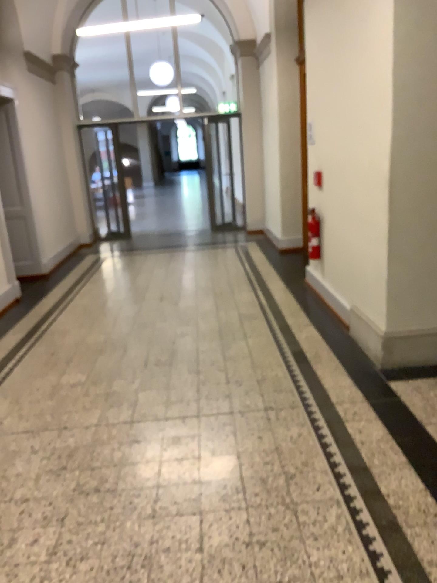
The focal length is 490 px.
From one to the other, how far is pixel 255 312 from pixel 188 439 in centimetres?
223

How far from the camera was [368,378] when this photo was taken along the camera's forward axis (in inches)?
127

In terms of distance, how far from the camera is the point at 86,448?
2.67 metres

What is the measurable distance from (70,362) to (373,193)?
8.50ft

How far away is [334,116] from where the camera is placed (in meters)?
4.04

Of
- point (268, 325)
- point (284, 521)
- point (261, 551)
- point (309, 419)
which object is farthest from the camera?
point (268, 325)

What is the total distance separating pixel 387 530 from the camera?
1963 mm

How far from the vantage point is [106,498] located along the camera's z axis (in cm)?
226

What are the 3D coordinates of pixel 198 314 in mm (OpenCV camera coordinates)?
(-192, 288, 4824)

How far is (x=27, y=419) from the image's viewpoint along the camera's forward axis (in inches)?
120

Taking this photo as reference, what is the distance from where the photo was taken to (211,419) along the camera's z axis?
288 centimetres

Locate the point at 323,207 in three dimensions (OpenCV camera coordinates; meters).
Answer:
(1.00, -0.74, 4.64)

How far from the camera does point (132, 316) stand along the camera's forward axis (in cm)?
486

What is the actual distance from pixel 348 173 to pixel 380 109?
0.79 m

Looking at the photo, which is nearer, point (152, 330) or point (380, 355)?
point (380, 355)

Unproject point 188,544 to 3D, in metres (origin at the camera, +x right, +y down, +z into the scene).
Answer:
(-0.11, 1.04, 1.96)

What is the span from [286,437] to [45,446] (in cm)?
134

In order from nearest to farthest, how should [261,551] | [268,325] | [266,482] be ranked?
[261,551]
[266,482]
[268,325]

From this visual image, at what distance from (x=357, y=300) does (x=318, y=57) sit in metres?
2.34

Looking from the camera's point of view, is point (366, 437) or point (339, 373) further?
point (339, 373)

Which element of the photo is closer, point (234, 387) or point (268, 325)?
point (234, 387)

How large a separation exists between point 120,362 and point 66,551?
1.90m

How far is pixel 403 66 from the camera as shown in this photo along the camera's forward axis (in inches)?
114
